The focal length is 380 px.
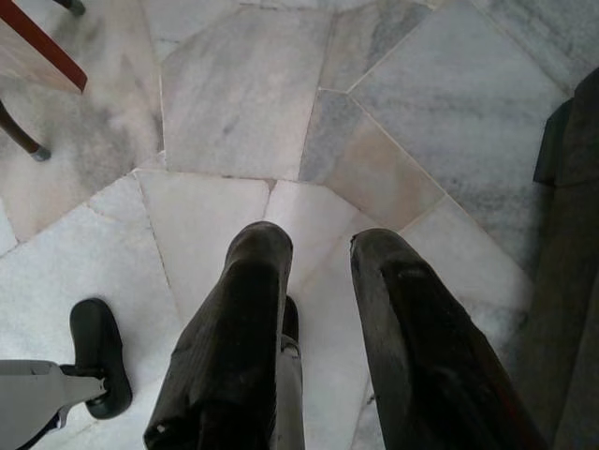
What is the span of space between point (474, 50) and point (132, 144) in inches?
25.08

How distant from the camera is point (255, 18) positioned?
68.1cm

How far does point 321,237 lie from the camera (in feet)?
2.138

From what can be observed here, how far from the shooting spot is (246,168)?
2.169 feet

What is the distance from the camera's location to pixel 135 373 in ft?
2.080

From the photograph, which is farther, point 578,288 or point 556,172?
point 556,172

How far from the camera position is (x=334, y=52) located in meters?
0.677

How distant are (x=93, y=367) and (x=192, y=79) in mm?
502

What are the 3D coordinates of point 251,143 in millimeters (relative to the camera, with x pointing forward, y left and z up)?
(664, 77, 137)

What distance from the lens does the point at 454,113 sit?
670 millimetres

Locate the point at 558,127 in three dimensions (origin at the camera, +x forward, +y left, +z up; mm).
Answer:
(625, -441, 157)

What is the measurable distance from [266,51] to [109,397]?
24.89 inches

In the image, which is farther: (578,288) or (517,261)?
(517,261)

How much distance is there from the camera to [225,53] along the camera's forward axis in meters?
0.677

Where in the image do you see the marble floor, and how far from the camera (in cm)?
[244, 94], 67.1 cm

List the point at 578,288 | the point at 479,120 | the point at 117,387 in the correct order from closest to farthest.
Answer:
the point at 578,288 < the point at 117,387 < the point at 479,120

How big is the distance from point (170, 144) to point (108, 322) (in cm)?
31.5

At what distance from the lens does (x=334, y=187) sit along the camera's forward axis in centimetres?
65.9
